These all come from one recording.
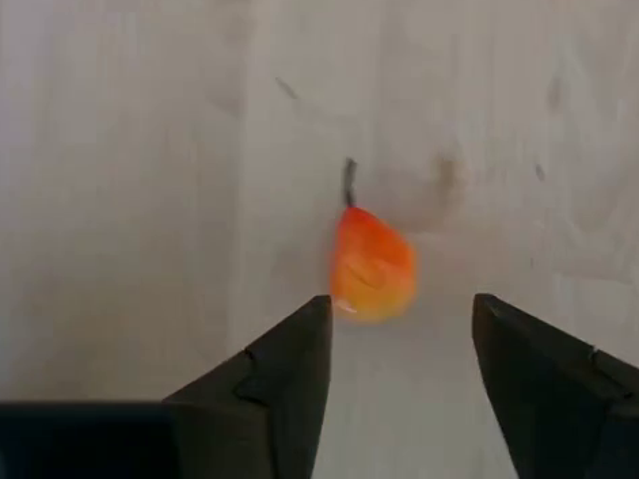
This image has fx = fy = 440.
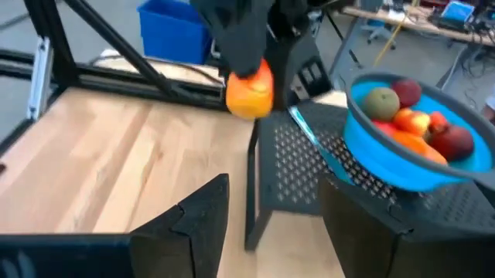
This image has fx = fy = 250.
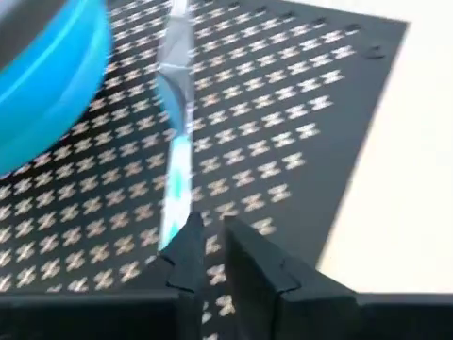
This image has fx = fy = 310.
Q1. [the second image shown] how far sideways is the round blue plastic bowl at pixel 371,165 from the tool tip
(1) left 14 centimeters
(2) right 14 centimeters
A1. 2

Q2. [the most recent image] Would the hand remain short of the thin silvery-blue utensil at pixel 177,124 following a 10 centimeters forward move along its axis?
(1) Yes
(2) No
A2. 2

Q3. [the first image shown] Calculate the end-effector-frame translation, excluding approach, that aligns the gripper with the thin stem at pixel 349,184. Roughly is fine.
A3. left 1 centimeter, then up 2 centimeters

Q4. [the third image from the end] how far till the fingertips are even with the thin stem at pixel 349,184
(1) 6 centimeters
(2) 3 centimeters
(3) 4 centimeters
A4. 1

